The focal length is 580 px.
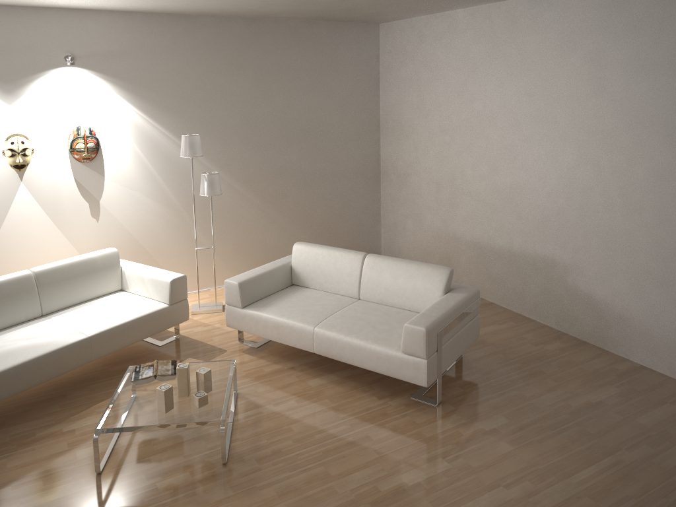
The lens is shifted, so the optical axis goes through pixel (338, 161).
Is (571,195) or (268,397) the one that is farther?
(571,195)

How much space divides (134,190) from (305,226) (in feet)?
6.34

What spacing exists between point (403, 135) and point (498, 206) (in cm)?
157

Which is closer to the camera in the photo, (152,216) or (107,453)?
(107,453)

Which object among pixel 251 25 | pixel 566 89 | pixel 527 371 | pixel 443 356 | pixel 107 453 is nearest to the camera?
pixel 107 453

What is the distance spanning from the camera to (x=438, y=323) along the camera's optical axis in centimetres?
370

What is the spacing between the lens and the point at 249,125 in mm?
6081

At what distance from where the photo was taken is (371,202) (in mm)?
6978

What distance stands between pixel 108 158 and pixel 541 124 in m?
3.91

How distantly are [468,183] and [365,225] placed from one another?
1.68m

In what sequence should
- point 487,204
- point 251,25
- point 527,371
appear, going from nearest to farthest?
point 527,371 < point 487,204 < point 251,25

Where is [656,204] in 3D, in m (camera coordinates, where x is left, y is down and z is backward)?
(-2.24, 0.30, -4.06)

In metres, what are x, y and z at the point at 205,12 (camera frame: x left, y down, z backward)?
(1.26, -1.42, -5.51)

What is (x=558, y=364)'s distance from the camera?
428 cm

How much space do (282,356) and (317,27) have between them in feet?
11.6

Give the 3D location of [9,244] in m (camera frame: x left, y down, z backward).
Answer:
(2.87, 0.73, -5.06)

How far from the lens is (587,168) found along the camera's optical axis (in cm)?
452

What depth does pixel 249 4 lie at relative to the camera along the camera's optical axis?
5.09m

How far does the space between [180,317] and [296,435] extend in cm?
163

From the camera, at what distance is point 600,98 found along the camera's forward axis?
4375 millimetres

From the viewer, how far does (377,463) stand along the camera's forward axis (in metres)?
3.19

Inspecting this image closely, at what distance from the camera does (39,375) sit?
3723 mm

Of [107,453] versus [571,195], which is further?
[571,195]
